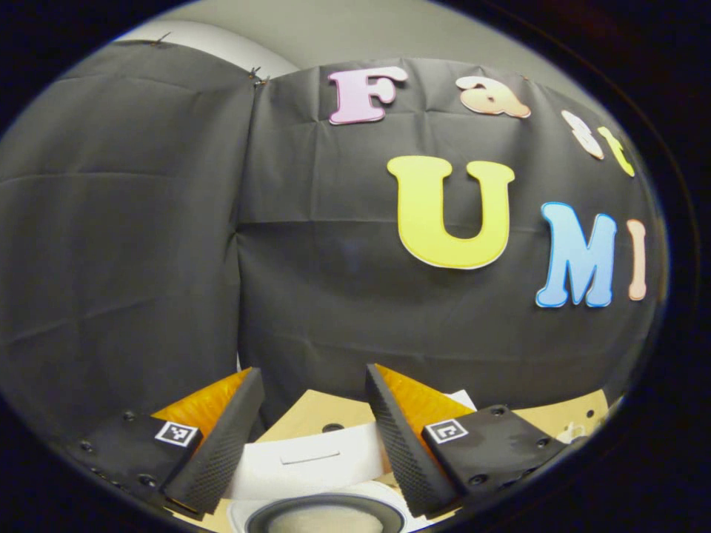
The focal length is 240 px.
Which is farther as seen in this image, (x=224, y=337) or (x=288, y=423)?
(x=224, y=337)

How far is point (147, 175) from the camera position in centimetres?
40.9

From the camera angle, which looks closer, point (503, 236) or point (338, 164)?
point (503, 236)

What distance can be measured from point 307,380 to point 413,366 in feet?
1.167

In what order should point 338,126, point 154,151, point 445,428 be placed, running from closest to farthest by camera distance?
point 445,428 < point 154,151 < point 338,126

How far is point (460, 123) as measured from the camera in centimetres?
55.0

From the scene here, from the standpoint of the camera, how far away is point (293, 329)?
2.309 feet

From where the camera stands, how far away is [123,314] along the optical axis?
1.204ft

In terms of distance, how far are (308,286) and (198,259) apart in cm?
34.8

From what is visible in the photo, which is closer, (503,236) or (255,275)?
(503,236)

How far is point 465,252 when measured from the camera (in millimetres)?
590

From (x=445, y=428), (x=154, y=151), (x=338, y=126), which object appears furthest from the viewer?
(x=338, y=126)

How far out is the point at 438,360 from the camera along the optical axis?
2.023 ft

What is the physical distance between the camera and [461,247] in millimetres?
591

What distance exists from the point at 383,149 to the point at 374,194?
169mm

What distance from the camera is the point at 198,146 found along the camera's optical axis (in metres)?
0.536

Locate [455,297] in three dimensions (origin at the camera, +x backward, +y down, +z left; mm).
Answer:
(-603, 94, -275)

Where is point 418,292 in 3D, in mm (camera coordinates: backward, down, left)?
(-625, 77, -172)

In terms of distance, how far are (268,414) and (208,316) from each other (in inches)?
22.97

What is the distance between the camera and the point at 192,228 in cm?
55.9

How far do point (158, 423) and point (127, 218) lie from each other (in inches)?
24.84

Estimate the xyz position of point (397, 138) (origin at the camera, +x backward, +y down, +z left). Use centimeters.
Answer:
(-61.2, -43.2, -14.5)

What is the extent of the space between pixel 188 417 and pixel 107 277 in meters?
0.588
